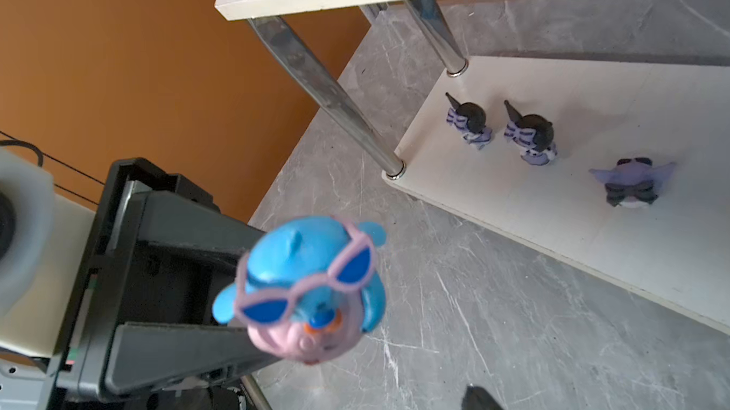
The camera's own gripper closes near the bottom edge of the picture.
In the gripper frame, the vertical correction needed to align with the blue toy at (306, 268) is 4 centimeters up.
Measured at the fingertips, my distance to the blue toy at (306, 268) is 4 centimeters.
